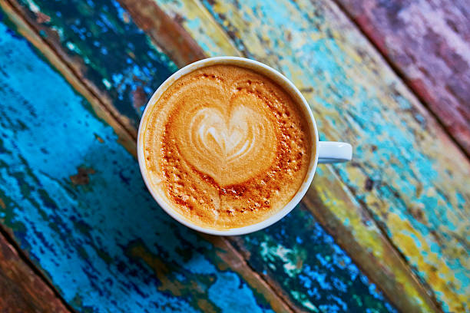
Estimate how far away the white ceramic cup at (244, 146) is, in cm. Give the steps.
Opposite edges: (164, 80), (289, 212)
Physical size ≈ 9.8 cm
Size in the image = √((289 - 164)² + (212 - 80)²) = 182 px
Focal length ≈ 620 px
Depth = focal length × physical size / size in the image = 620 × 9.8 / 182 = 33.4 cm
